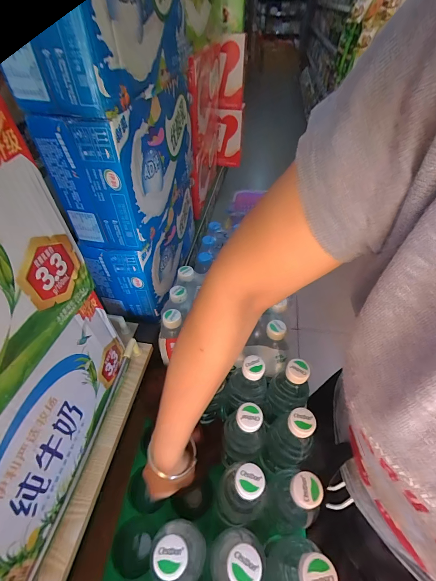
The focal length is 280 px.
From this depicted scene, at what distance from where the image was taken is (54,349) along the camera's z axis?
0.957 feet

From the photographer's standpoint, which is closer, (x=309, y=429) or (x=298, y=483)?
(x=298, y=483)

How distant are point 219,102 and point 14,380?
1087mm

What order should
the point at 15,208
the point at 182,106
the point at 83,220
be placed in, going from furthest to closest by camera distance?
the point at 182,106, the point at 83,220, the point at 15,208

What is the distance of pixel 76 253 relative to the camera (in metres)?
0.30

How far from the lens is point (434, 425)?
0.515 ft

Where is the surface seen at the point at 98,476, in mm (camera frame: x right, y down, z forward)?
(-165, 258, 384)

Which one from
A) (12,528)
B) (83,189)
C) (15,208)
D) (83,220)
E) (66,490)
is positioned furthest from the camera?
(83,220)

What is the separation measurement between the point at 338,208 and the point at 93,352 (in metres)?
0.34

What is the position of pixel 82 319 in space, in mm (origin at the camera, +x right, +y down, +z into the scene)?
(-167, 36, 342)

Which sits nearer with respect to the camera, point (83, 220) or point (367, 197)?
point (367, 197)

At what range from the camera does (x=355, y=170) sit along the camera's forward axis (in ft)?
0.53

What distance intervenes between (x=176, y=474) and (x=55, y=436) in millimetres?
149

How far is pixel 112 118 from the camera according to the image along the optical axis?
330mm

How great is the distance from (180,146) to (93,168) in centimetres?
26.3

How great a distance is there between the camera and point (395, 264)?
158 millimetres

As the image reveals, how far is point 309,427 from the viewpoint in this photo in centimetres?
34.2

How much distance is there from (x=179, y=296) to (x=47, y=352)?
268mm

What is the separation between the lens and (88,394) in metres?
0.37

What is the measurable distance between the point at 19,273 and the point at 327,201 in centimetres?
24.8

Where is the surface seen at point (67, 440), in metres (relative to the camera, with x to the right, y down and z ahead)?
(-0.182, 0.181, 0.336)

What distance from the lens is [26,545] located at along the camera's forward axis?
11.30 inches

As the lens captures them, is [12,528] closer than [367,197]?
No
